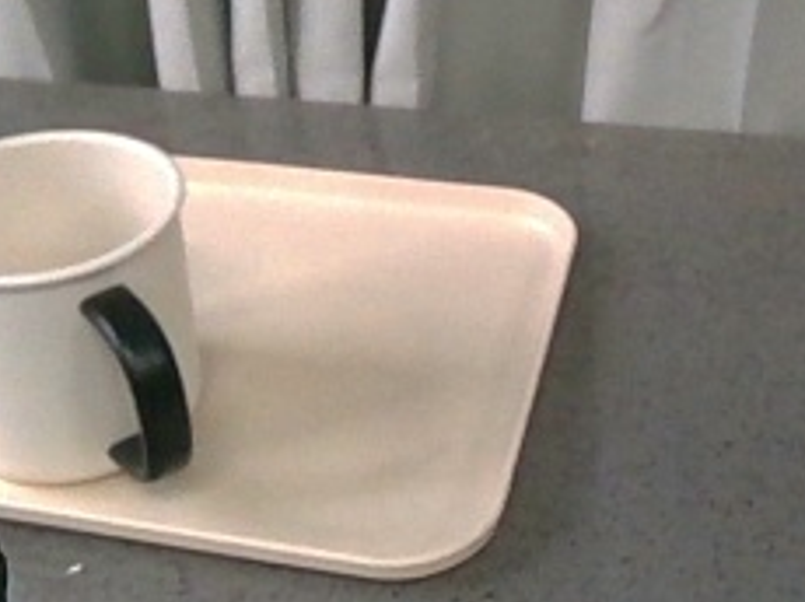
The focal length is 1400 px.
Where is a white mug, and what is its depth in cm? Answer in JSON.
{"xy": [36, 285], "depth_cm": 41.1}
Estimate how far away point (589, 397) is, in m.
0.502
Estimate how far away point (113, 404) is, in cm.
44.2
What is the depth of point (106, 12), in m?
0.738
